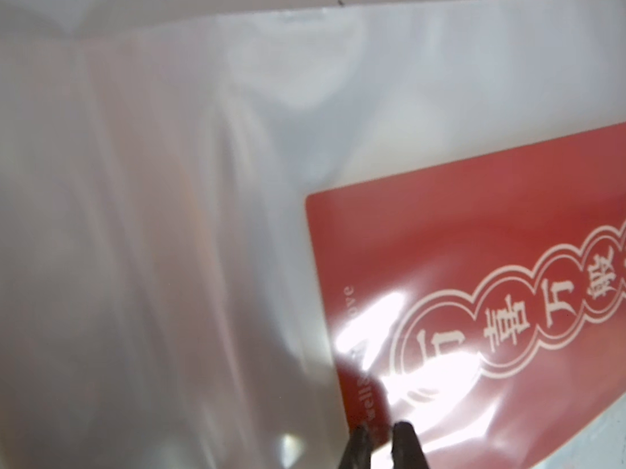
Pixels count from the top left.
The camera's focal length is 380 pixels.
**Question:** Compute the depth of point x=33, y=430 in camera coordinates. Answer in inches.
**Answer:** 3.2 inches

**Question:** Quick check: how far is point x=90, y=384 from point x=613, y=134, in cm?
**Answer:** 16.4 centimeters

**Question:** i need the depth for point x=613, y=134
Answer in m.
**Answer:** 0.119 meters

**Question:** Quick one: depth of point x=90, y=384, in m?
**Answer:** 0.085 meters

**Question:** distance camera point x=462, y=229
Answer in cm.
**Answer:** 10.1 centimeters

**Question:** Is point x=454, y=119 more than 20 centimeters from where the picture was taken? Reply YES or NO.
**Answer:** NO

